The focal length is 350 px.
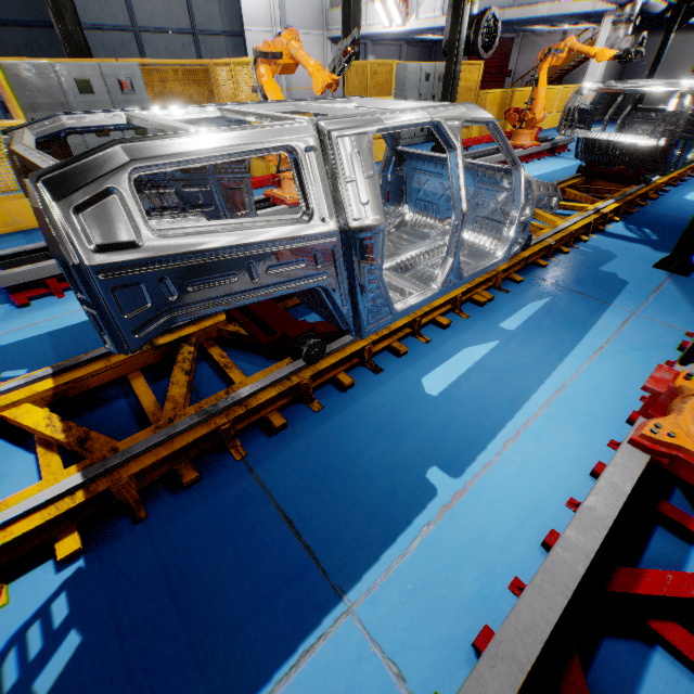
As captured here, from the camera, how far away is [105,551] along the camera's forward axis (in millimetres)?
1897

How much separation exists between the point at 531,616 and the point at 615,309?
11.7ft

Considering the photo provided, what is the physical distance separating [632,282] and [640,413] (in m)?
2.97

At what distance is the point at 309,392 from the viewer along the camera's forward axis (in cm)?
268

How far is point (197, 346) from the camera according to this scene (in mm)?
3150

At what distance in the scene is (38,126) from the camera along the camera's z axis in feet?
6.86

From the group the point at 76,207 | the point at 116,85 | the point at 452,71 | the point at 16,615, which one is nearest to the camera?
the point at 76,207

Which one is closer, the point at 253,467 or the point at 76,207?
the point at 76,207

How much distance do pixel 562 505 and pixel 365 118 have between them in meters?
2.52

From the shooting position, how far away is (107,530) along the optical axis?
1.98 meters

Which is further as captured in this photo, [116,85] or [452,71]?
[116,85]

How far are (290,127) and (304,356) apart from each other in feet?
4.81

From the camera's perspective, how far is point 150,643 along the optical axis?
1590 mm

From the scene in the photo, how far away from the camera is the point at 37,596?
1.73 meters

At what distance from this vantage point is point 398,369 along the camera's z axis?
9.95 ft

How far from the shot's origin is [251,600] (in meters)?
1.72

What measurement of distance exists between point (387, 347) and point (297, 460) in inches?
55.2

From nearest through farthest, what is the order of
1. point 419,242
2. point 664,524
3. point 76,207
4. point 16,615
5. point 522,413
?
point 76,207 → point 16,615 → point 664,524 → point 522,413 → point 419,242

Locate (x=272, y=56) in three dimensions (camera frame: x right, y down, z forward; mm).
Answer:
(-967, -3778, 4520)

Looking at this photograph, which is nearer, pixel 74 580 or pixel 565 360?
pixel 74 580

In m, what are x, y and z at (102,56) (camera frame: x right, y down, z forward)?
(-8.03, -9.52, 11.39)

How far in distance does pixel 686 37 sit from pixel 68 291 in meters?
24.5

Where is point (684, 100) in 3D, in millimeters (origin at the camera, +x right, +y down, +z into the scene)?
(5095, -3721, 5234)
